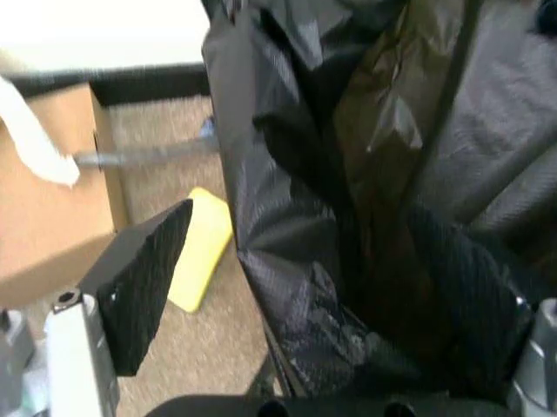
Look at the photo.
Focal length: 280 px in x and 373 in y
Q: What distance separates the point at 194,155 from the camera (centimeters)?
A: 41.8
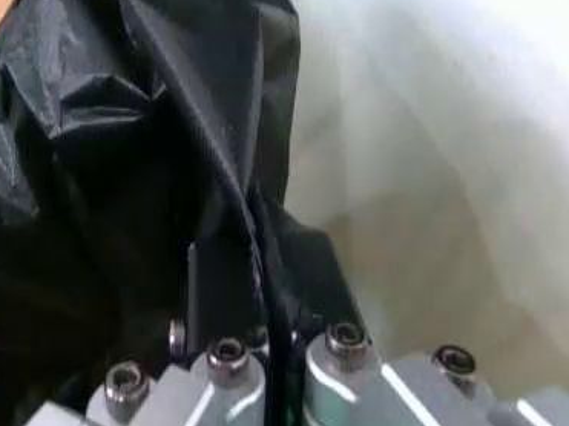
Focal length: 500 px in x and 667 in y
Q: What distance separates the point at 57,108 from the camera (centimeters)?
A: 16.3
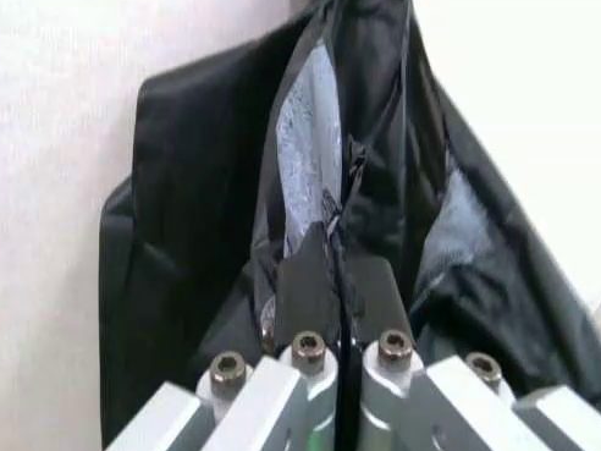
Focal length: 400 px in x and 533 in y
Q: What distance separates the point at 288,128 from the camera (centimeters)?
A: 15.7
